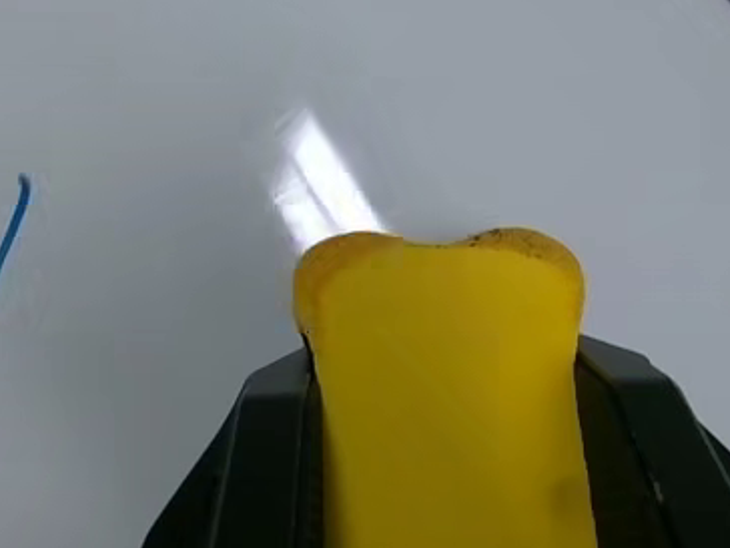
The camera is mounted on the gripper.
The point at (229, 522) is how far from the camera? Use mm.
66 mm
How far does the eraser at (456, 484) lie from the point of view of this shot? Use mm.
82 mm
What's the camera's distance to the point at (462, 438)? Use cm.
8.5 cm
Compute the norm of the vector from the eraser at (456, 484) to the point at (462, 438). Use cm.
0.5 cm
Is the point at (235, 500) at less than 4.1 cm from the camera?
no
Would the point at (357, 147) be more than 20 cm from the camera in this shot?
no
